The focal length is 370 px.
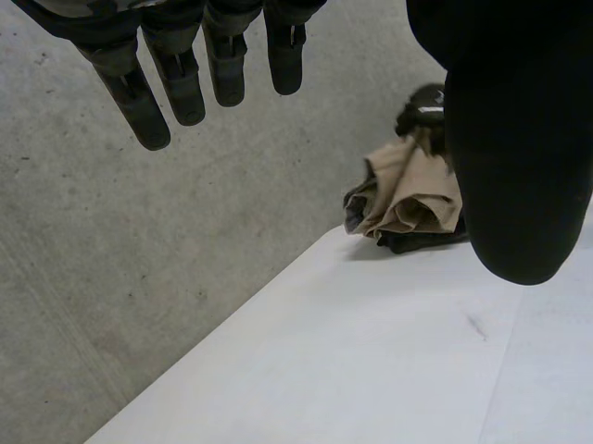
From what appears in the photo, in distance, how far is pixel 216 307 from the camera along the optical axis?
0.750 meters

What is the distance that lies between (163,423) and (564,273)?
0.542 metres

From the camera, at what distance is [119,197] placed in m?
0.652

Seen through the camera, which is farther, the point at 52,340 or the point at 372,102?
the point at 372,102

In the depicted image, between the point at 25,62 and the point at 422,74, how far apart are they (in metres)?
1.486

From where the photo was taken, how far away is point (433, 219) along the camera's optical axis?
1.975 ft

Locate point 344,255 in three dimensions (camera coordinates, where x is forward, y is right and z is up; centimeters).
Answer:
(77.7, 10.0, -6.5)

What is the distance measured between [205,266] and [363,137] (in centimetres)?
72.8

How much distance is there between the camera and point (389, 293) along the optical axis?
1.775 feet

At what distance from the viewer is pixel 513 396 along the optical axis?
11.84 inches

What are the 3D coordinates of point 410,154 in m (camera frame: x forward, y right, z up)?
(0.618, 0.191, 0.120)

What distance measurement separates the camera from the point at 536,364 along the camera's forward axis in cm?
31.7

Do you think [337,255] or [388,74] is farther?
[388,74]

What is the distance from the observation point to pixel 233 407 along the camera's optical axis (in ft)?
1.497

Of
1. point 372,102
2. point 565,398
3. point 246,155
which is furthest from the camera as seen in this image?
point 372,102

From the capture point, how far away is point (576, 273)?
0.399 metres

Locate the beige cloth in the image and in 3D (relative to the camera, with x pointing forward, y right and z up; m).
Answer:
[408, 194], at (0.586, 0.178, 0.049)

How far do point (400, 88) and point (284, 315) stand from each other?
3.794 feet
